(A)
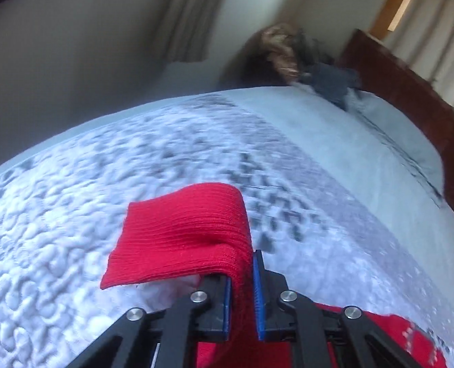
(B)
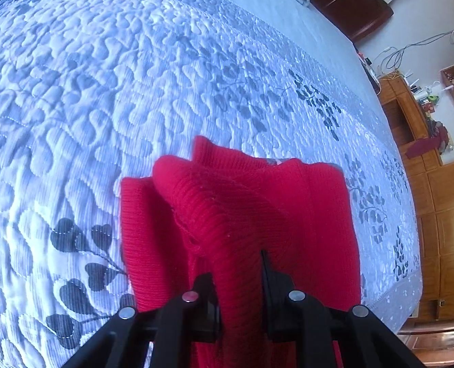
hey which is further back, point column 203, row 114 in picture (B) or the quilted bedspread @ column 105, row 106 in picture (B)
Point column 203, row 114 in picture (B).
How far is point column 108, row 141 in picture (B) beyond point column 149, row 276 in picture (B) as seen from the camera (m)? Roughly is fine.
0.03m.
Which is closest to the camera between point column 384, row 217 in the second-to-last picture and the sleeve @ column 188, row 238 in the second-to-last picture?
The sleeve @ column 188, row 238 in the second-to-last picture.
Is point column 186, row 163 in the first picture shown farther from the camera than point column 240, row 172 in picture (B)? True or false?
True.
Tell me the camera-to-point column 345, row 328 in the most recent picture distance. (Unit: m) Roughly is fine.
0.05m.
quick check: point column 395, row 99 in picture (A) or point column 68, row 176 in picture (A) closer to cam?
Point column 68, row 176 in picture (A).
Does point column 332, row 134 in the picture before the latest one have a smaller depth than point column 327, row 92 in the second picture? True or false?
False.
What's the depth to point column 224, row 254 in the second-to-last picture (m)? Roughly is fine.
0.10m.
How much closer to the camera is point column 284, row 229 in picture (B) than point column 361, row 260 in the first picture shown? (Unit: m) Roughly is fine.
0.15m.
